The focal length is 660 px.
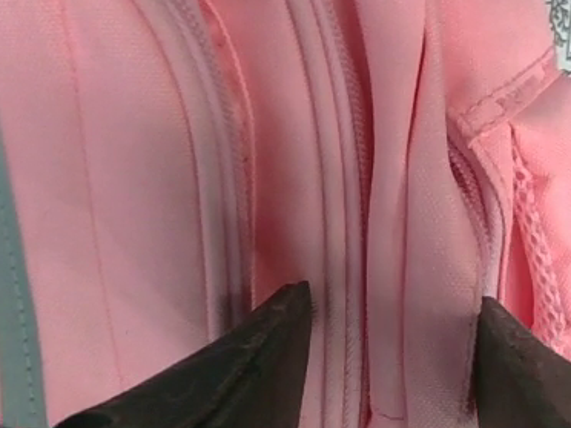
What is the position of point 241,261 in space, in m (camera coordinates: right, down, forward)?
(-0.009, 0.010, 0.143)

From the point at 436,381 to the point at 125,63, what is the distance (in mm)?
92

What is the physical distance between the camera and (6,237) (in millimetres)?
157

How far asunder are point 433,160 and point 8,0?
8.5cm

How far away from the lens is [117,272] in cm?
15.3

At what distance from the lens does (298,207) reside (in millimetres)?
137

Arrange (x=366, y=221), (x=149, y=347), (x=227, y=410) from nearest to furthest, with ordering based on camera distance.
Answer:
(x=227, y=410), (x=366, y=221), (x=149, y=347)

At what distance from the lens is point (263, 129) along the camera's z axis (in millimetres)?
137

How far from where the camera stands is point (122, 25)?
0.430 feet

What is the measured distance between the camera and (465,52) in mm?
137

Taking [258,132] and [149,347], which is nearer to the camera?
[258,132]

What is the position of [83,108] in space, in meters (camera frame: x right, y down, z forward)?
(-0.039, -0.021, 0.140)

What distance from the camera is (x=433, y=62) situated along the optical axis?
12.9 cm

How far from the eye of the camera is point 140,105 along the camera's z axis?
0.14m

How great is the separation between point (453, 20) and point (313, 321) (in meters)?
0.07

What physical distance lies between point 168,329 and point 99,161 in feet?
0.13

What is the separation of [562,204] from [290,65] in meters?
0.07

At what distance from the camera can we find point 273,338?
0.11 metres

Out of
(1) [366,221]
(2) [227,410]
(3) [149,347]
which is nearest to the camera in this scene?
(2) [227,410]

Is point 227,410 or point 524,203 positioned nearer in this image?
point 227,410

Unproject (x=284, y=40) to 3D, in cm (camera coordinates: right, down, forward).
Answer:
(0.0, -3.4, 13.1)

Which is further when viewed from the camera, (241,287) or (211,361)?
(241,287)

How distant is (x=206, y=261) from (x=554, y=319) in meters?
0.08
